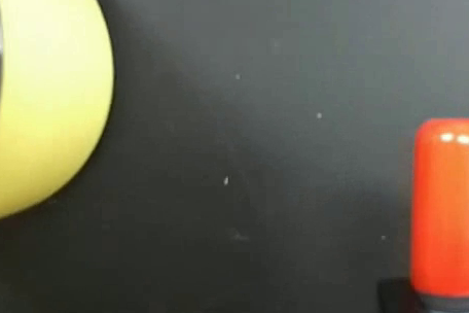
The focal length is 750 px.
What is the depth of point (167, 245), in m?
0.232
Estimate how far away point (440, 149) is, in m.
0.159
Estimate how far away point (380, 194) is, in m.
0.225
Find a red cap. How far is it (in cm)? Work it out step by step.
Location: (464, 144)
Edge pixels: (456, 296), (463, 118)
Size in pixels = √((463 - 456)² + (296 - 118)²) = 178 px
Physical size ≈ 3.8 cm
Distance = focal length · physical size / size in pixels = 750 · 3.8 / 178 = 16.0 cm
